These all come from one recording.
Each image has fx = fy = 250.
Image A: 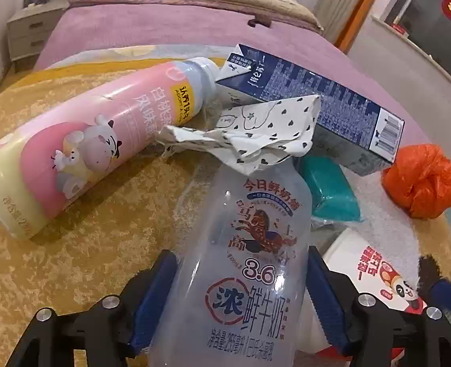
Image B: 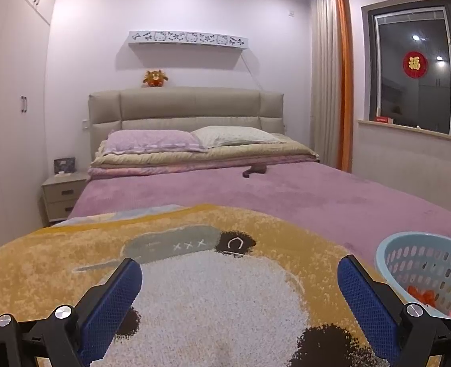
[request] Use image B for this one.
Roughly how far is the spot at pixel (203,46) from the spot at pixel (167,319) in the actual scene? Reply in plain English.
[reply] The Euclidean distance from the spot at pixel (203,46) to the spot at pixel (167,319) measures 247.0 cm.
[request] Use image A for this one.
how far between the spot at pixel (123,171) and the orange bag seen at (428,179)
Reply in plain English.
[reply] The Euclidean distance from the spot at pixel (123,171) to the orange bag seen at (428,179) measures 26.6 cm.
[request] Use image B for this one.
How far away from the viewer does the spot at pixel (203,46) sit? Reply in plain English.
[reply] The spot at pixel (203,46) is at a depth of 216.1 cm.
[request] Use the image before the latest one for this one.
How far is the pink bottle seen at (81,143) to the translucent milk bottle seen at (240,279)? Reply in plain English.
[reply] The 3D distance between the pink bottle seen at (81,143) and the translucent milk bottle seen at (240,279) comes to 9.1 cm.
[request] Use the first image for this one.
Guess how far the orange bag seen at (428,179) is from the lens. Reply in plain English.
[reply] The orange bag seen at (428,179) lies at roughly 18.2 cm from the camera.
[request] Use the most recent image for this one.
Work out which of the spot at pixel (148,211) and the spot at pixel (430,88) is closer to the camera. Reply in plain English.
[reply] Measured from the camera, the closer of the spot at pixel (148,211) and the spot at pixel (430,88) is the spot at pixel (148,211).
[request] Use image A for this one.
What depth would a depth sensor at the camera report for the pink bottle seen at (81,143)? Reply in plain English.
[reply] The range from the camera to the pink bottle seen at (81,143) is 9.9 cm.
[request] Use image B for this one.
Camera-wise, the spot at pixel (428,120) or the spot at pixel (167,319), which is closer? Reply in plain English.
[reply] Between the spot at pixel (428,120) and the spot at pixel (167,319), the one closer to the camera is the spot at pixel (167,319).
